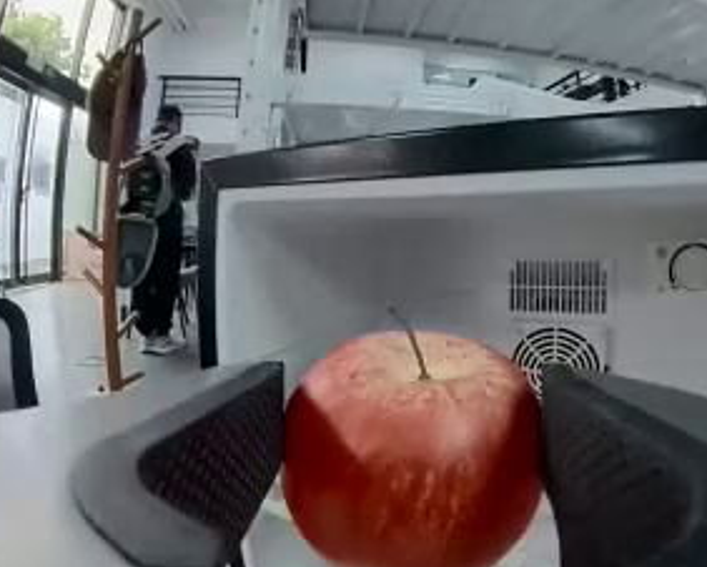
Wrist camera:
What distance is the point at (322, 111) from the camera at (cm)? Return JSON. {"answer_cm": 62.1}
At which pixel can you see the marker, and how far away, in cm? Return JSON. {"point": null, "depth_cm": null}
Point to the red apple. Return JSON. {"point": [412, 457]}
